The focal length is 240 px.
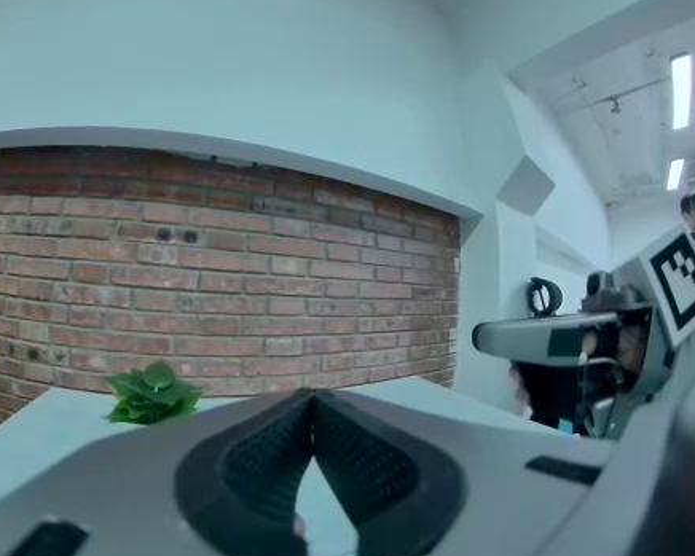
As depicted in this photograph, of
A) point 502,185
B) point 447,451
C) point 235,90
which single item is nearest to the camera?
point 447,451

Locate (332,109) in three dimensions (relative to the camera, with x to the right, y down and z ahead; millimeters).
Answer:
(-33, -492, 612)

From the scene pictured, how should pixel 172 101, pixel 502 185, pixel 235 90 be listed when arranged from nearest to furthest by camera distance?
pixel 172 101
pixel 235 90
pixel 502 185

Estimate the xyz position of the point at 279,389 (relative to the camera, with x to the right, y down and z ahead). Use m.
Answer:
(-0.192, 0.330, 0.651)

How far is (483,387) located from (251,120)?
1.244 metres

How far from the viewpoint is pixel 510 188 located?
2.960 feet

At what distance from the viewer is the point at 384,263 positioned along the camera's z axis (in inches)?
33.38

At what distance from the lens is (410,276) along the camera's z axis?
905 millimetres

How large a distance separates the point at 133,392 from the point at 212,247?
0.404 metres

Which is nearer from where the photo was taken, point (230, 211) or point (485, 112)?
point (230, 211)

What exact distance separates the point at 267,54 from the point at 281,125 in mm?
261

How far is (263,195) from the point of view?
64.6 cm

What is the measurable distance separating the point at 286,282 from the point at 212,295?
0.679ft

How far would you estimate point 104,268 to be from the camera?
1.410 ft

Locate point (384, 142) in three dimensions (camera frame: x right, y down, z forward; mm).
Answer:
(125, -425, 699)

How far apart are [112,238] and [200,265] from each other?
25.1cm

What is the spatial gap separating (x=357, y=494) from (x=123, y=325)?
2.247ft

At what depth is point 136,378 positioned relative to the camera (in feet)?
0.990

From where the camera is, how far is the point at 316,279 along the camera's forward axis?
0.720 metres

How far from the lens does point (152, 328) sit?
0.489m

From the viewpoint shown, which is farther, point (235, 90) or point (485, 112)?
point (485, 112)

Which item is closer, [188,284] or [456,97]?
[188,284]

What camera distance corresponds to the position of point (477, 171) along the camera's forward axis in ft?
3.131
